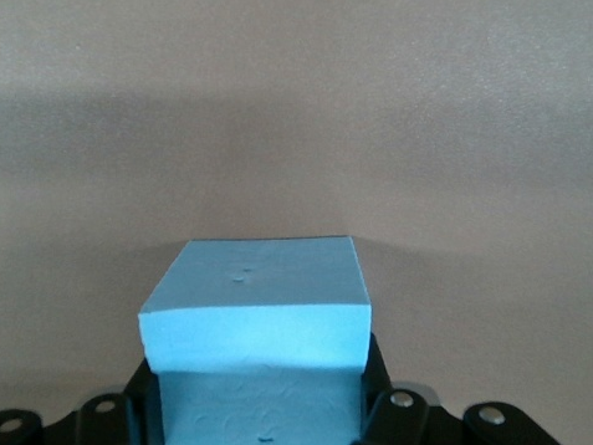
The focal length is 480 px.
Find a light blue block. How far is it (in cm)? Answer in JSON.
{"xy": [254, 326], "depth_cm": 12.3}
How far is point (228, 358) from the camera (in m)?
0.125
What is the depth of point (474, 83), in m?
0.170
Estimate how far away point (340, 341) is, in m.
0.124
